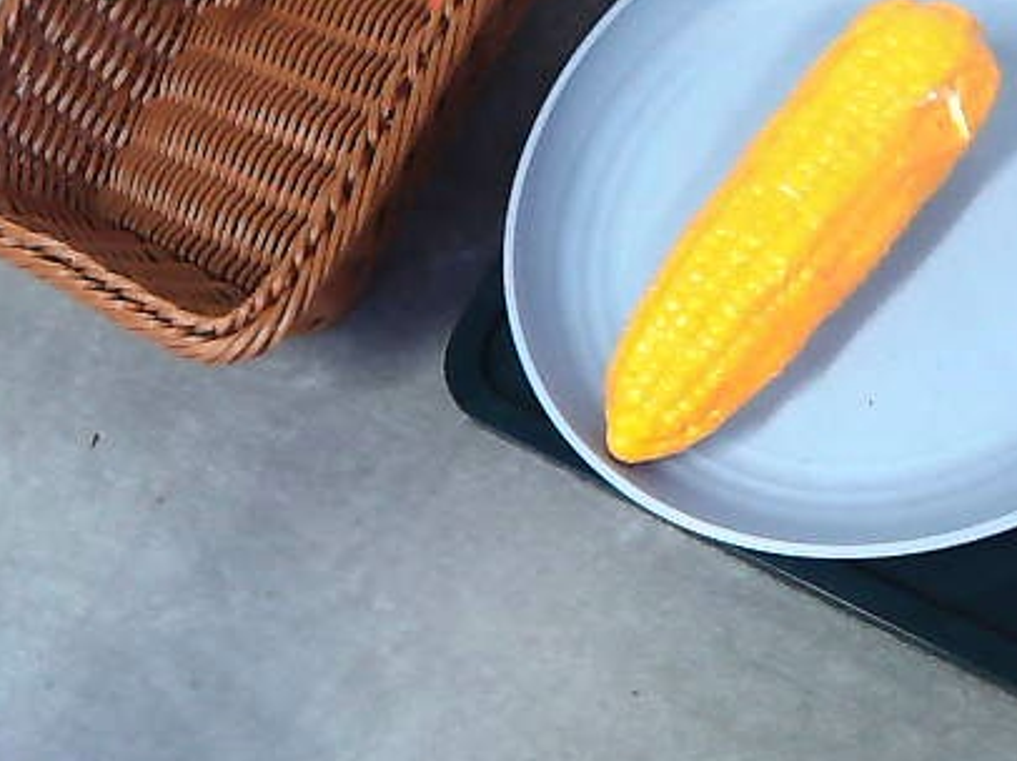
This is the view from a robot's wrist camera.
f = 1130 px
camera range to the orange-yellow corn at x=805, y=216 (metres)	0.279
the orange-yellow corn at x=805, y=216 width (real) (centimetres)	4.3
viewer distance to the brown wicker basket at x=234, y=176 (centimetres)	41.1
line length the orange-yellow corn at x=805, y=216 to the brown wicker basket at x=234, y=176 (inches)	8.7
